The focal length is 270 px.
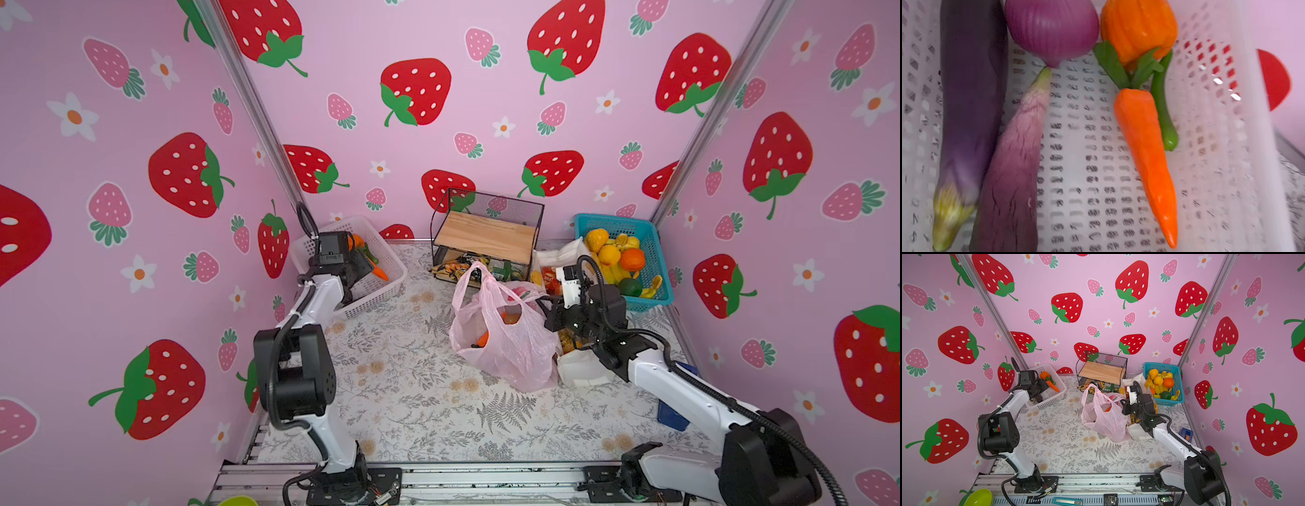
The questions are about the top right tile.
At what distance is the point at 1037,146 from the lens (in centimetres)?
21.7

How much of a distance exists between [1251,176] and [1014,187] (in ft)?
0.565

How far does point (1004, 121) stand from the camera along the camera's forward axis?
247 millimetres

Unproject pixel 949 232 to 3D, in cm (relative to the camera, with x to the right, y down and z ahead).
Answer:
(-10.2, 6.9, 19.1)

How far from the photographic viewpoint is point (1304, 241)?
28.3 centimetres

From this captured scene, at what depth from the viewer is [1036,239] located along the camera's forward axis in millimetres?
188

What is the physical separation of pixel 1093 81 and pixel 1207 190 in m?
0.149

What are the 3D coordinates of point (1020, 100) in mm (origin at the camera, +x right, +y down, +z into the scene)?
(-65, -17, 234)

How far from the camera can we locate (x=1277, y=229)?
16.1 centimetres

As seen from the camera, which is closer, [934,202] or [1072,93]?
[934,202]

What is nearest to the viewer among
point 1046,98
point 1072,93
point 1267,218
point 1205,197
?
point 1267,218

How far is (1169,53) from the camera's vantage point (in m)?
0.278

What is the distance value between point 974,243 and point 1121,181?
12.6 centimetres

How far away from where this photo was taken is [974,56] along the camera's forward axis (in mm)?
214

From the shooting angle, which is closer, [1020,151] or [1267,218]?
[1267,218]

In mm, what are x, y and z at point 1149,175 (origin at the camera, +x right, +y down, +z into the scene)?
(42, 42, 232)

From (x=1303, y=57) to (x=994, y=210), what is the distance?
0.327 meters

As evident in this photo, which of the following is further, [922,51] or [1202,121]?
[1202,121]

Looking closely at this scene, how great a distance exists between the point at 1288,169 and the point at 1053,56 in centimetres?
30.9

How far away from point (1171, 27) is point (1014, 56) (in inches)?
5.68

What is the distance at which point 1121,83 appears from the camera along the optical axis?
0.829ft

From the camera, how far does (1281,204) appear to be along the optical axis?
166mm

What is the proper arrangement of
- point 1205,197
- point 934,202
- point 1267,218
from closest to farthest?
point 1267,218, point 934,202, point 1205,197
